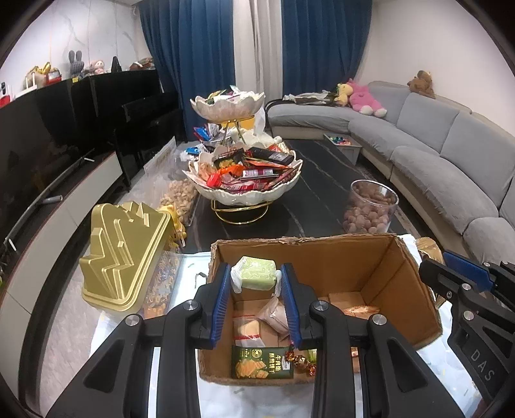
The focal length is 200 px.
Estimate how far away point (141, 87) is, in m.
1.635
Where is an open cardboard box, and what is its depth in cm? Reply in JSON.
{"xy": [415, 305], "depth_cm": 15.8}
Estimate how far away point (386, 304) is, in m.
0.221
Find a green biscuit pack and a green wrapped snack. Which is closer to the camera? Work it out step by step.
Green biscuit pack: pixel (261, 367), depth ≈ 21.1 cm
Green wrapped snack: pixel (255, 273), depth ≈ 11.5 cm
Depths: 11.5 < 21.1
Answer: green wrapped snack
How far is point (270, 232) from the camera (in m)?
0.446
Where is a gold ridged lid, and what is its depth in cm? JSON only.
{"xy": [122, 253], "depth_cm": 23.2}
